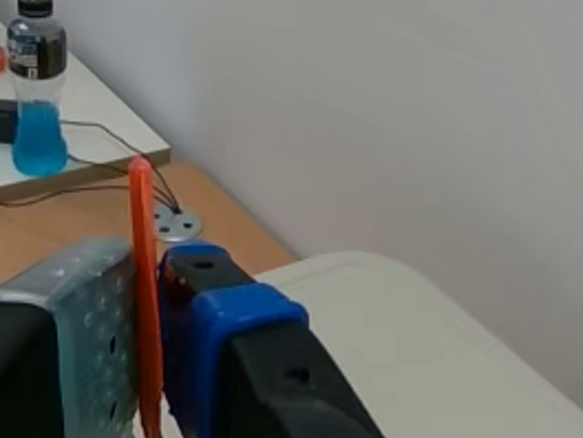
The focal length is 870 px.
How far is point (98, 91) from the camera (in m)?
1.251
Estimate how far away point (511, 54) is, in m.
0.699
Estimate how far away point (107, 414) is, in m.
0.118
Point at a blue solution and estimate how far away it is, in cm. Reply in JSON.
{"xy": [40, 153], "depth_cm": 106.7}
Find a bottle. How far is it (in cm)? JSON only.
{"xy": [36, 36], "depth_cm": 96.3}
